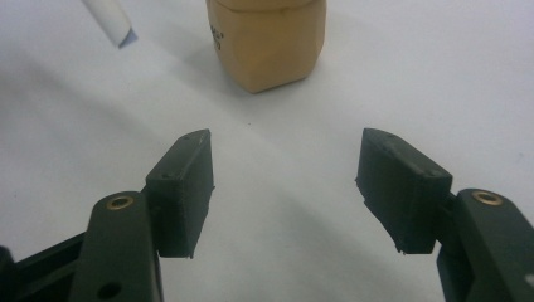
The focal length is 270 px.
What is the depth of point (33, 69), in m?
0.208
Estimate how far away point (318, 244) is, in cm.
13.0
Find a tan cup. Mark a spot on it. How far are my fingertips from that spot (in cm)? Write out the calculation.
Where the fingertips would meet: at (288, 166), depth ≈ 11.2 cm
Tan cup: at (267, 32), depth ≈ 14.6 cm
Ahead = object depth - fingertip depth = 14.6 - 11.2 = 3.4 cm
Right of the fingertips ≈ -0.8 cm
Down from the fingertips ≈ -7.0 cm
Distance = sqrt(ahead^2 + right^2 + down^2) = sqrt(3.4^2 + (-0.8)^2 + (-7.0)^2) = 7.8 cm
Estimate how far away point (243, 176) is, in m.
0.152
